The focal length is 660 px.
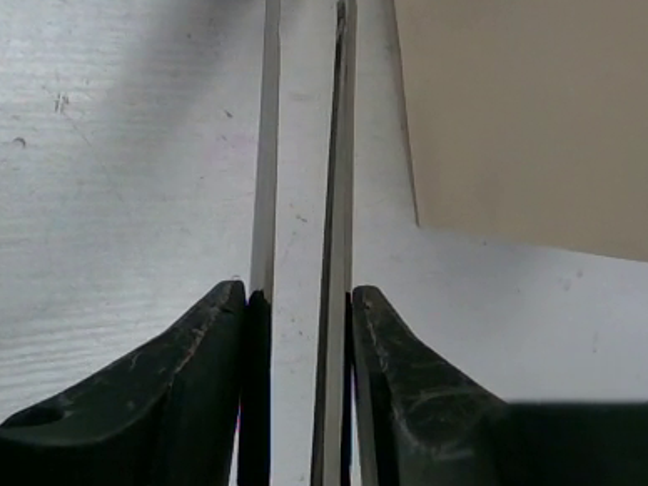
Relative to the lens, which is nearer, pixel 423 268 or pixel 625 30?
pixel 625 30

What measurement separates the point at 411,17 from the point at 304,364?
6.60 inches

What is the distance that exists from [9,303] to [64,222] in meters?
0.033

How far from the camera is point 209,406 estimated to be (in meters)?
0.100

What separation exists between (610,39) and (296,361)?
18.2 cm

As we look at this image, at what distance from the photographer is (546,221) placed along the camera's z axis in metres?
0.272

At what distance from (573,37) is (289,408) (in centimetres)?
19.2

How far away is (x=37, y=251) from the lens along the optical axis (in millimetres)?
228

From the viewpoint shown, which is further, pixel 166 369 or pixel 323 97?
pixel 323 97

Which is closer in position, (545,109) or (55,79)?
(55,79)

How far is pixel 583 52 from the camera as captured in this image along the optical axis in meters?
0.232

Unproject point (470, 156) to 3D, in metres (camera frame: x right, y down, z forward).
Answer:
(0.066, -0.039, 0.295)

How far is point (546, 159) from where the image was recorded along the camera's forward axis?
261mm

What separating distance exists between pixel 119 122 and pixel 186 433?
0.183 metres

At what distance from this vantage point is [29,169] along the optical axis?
0.225 metres

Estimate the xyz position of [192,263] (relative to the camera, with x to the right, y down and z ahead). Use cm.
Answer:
(-5.3, 0.8, 26.3)

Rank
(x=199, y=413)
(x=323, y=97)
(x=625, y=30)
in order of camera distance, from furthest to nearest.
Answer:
(x=323, y=97), (x=625, y=30), (x=199, y=413)

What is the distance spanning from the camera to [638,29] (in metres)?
0.212

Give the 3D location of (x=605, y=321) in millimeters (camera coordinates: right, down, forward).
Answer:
(191, 53, 445)

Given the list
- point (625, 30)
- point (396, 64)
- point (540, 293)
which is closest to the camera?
point (625, 30)

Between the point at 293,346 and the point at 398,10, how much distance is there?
0.165 m

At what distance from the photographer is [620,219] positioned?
0.242 metres

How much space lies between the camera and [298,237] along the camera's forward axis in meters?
0.293
